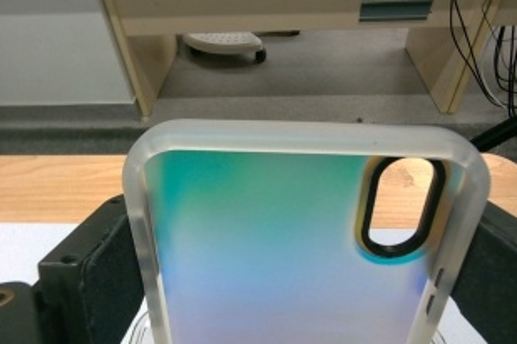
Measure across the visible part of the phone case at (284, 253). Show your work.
Real size ~ 7.4 cm
Endpoints: (138, 253), (464, 253)
Apparent size = 464 - 138 = 326 px
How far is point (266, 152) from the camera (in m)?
0.07
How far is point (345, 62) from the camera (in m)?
1.69
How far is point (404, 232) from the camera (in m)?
0.23
